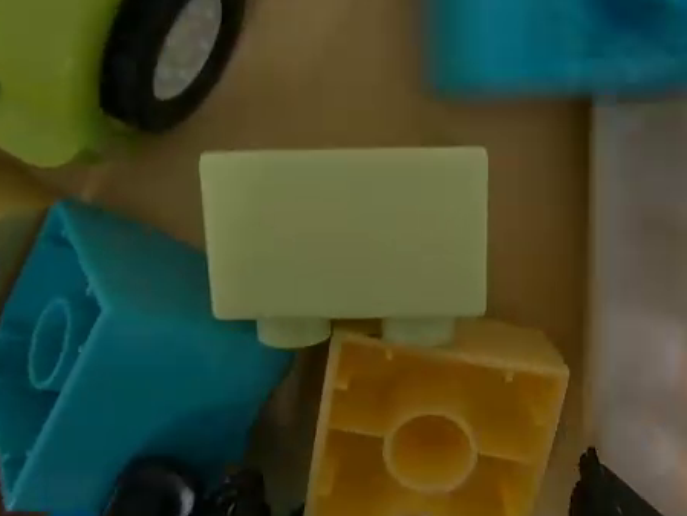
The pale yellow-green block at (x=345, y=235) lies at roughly 6.8 cm from the camera.
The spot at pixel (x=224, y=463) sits 9.6 cm from the camera.
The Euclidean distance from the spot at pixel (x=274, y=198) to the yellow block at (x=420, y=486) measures 4.3 cm.
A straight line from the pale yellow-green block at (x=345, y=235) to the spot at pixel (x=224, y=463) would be 4.9 cm long.
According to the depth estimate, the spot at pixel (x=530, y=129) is 9.7 cm from the camera.
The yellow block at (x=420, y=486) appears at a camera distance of 8.0 cm.
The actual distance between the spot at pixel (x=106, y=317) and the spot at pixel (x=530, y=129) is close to 6.9 cm.
